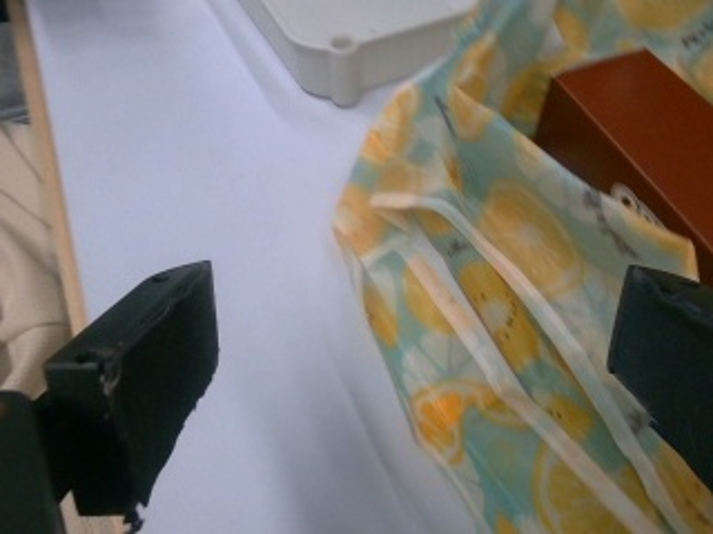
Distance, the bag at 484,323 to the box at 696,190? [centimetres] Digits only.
9.0

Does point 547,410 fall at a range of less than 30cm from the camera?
Yes.

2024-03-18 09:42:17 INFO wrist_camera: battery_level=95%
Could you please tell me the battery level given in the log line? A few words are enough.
95%

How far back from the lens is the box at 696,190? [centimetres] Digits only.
17.3

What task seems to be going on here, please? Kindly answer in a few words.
Packing or unpacking a bag

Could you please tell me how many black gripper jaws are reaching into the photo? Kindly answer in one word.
Two

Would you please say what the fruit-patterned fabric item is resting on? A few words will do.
A white surface

